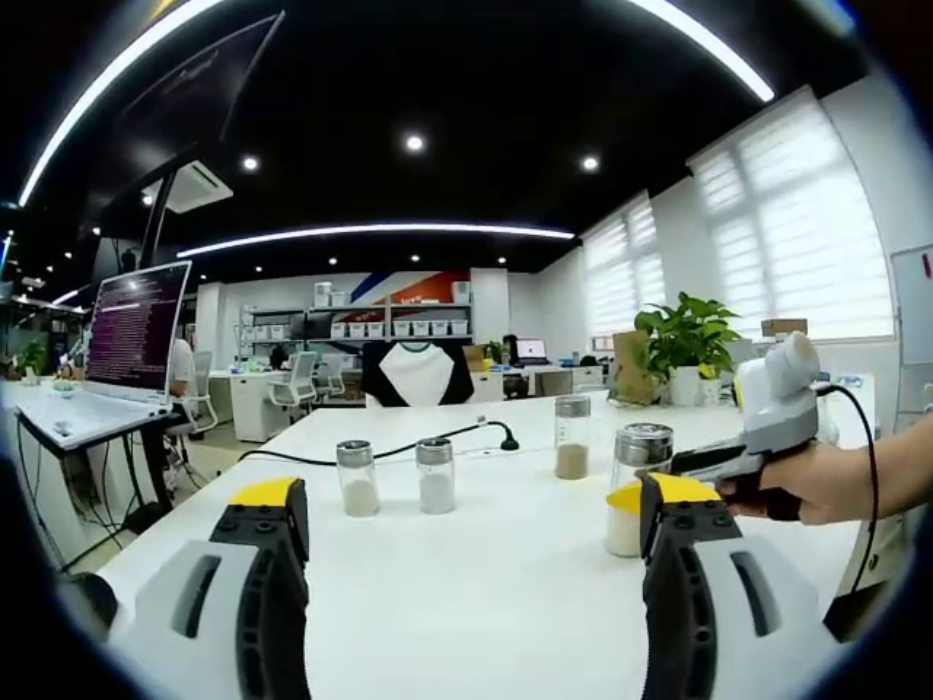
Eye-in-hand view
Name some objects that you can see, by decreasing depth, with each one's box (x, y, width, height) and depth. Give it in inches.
1. white storage bin: [450, 319, 19, 16]; 205.8 in
2. white storage bin: [432, 319, 17, 16]; 202.5 in
3. white storage bin: [411, 321, 21, 16]; 199.6 in
4. white storage bin: [394, 321, 17, 16]; 197.7 in
5. white storage bin: [366, 322, 19, 16]; 195.4 in
6. white storage bin: [331, 290, 19, 16]; 194.3 in
7. white storage bin: [348, 322, 18, 16]; 193.3 in
8. white storage bin: [313, 281, 19, 27]; 186.3 in
9. white office chair: [268, 351, 50, 62]; 106.5 in
10. brown cardboard box: [611, 331, 42, 73]; 35.8 in
11. green potted plant: [636, 292, 103, 113]; 28.9 in

